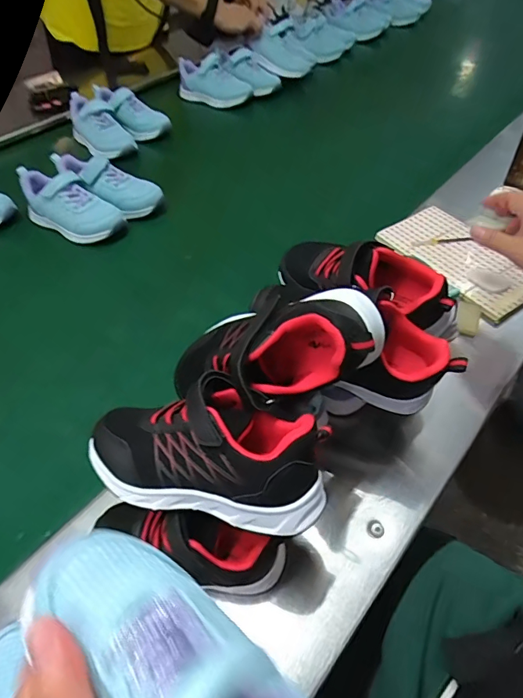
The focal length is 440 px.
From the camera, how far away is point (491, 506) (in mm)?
1107

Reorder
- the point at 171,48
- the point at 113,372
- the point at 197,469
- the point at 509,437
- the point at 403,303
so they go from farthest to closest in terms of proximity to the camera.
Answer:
1. the point at 171,48
2. the point at 509,437
3. the point at 113,372
4. the point at 403,303
5. the point at 197,469

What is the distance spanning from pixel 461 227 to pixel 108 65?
1.012 meters

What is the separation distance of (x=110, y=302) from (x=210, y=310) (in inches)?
5.91

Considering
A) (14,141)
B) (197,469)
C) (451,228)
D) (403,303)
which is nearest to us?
(197,469)

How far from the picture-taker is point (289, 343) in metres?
0.364

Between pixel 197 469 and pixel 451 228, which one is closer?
pixel 197 469

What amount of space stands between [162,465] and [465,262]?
0.493 meters

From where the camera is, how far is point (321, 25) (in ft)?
3.800

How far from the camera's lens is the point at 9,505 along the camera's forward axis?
43.6 cm

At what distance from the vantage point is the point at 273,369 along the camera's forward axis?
1.233 ft

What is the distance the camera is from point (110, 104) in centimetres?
89.0

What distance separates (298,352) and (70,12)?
1.172 m

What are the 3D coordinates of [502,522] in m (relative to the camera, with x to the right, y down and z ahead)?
(0.595, 0.429, 1.092)

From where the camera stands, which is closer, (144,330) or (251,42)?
(144,330)

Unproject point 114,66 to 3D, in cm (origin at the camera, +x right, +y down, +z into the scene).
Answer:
(-38.1, -72.9, 114.2)

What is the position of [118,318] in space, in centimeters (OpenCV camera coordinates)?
(-19.8, -4.2, 61.1)

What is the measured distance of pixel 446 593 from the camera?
0.392 meters

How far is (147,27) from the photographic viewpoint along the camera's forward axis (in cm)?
113.4

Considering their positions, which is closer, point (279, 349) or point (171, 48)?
point (279, 349)

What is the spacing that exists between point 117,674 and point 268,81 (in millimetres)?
1134

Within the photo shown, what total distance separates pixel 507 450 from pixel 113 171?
110.9cm

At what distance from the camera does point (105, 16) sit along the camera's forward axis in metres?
1.083
